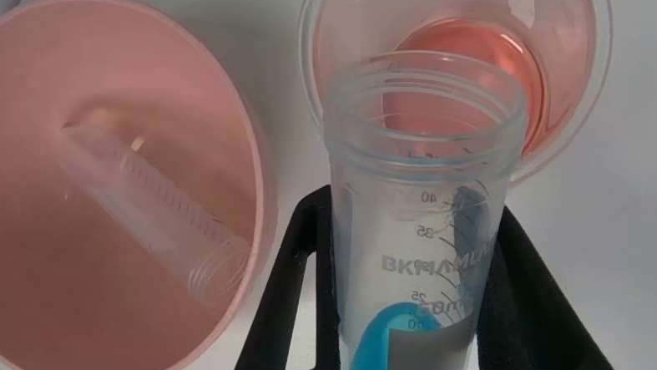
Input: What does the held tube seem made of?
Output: It seems to be made of clear plastic.
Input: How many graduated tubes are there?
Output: There are two graduated tubes.
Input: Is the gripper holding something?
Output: Yes, the gripper is holding something.
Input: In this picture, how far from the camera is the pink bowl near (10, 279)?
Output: 239 mm
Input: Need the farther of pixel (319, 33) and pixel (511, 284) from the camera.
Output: Pixel (319, 33)
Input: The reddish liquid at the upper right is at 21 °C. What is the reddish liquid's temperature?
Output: 21 °C
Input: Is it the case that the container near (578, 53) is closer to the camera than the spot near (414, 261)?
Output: No
